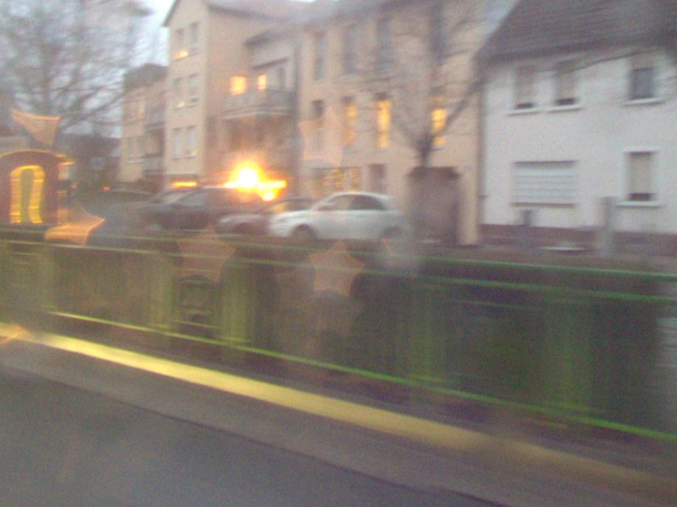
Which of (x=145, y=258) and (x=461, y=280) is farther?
(x=145, y=258)

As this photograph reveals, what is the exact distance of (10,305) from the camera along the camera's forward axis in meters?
9.32

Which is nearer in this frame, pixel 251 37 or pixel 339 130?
pixel 339 130

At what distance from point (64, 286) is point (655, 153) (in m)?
18.8

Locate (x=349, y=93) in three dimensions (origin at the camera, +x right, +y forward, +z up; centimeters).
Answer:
(43, 3208, 635)

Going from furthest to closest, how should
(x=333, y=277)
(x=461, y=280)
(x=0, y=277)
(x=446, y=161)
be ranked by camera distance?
(x=446, y=161), (x=0, y=277), (x=333, y=277), (x=461, y=280)

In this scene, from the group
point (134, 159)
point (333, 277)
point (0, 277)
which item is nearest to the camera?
point (333, 277)

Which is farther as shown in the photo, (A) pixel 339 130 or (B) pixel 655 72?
(A) pixel 339 130

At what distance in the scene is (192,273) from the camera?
23.1 feet

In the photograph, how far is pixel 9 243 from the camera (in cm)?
908

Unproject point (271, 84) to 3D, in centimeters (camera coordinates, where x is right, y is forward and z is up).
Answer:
(-340, 4016, 839)

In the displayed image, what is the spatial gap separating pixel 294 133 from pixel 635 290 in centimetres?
3453

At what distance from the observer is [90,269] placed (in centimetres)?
812

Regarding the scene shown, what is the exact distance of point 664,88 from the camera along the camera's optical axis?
22.0 meters

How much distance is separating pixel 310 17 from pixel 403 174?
8456 mm

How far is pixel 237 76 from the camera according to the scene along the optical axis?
4179 centimetres

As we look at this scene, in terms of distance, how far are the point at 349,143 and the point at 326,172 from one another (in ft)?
6.58

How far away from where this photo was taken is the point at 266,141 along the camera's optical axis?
4065 centimetres

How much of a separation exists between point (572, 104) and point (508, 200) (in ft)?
12.7

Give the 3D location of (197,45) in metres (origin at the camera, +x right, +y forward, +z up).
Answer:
(-7.45, 41.58, 10.68)

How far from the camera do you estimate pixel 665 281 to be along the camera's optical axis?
4.44m

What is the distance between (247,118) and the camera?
40.7 meters

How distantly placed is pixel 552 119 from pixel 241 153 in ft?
60.0
